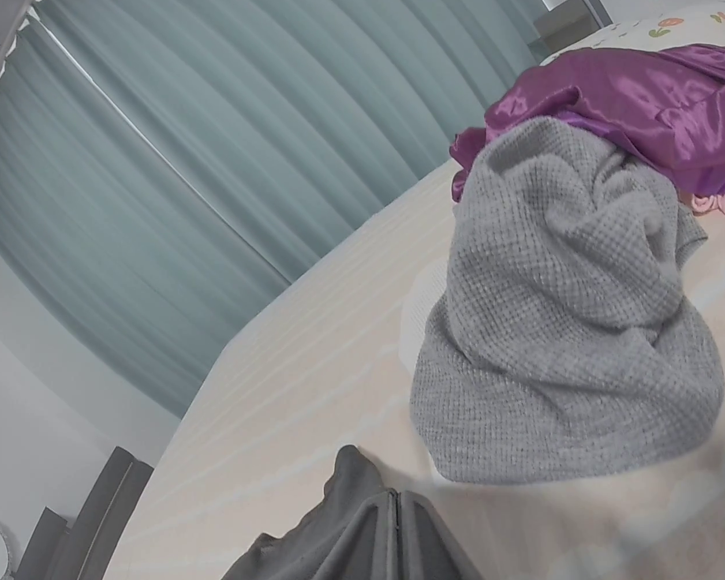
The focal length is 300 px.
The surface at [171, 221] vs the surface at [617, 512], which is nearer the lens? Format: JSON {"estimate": "surface at [617, 512]"}
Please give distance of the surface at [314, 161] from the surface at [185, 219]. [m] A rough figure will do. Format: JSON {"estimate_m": 0.7}
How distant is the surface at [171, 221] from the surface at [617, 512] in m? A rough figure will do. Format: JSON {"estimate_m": 1.8}
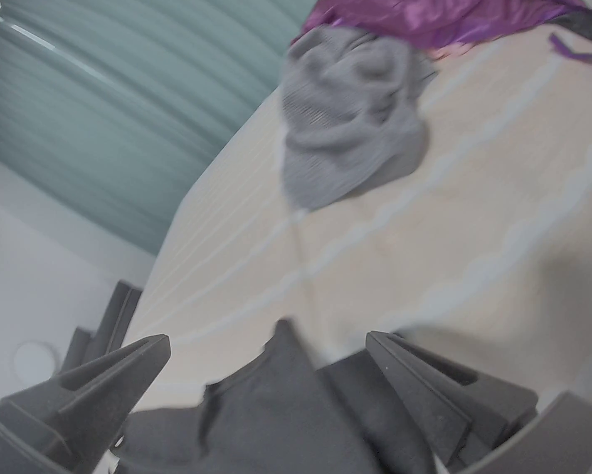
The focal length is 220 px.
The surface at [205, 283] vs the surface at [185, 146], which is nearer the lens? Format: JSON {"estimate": "surface at [205, 283]"}
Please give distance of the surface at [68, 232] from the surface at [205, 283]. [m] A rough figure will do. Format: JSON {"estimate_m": 2.4}
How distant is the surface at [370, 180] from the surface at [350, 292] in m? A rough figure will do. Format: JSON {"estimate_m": 0.1}
